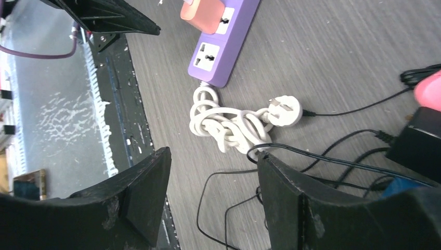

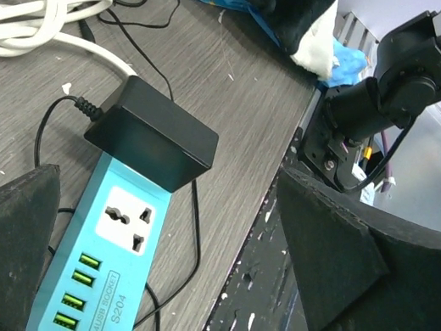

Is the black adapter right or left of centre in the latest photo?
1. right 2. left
2
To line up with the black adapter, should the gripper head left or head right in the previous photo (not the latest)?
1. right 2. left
1
